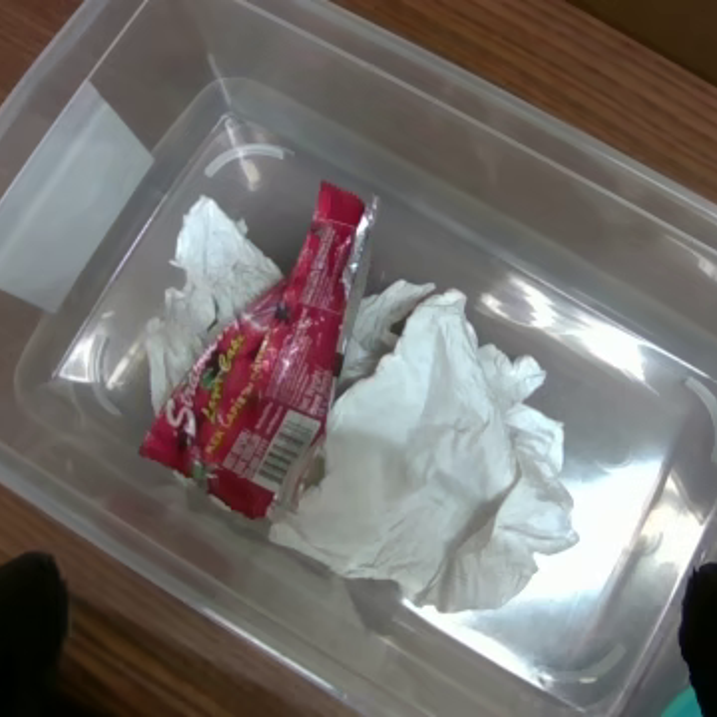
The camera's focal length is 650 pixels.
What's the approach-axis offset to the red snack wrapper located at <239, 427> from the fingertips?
Roughly 15.4 cm ahead of the tips.
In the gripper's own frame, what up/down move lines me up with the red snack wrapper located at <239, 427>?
Move 6.9 cm down.
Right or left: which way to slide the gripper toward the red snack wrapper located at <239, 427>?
Easy: left.
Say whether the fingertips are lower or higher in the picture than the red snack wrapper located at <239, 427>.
In the picture, the fingertips appear lower than the red snack wrapper located at <239, 427>.
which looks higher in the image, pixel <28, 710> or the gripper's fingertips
In the image, the gripper's fingertips appear higher than pixel <28, 710>.
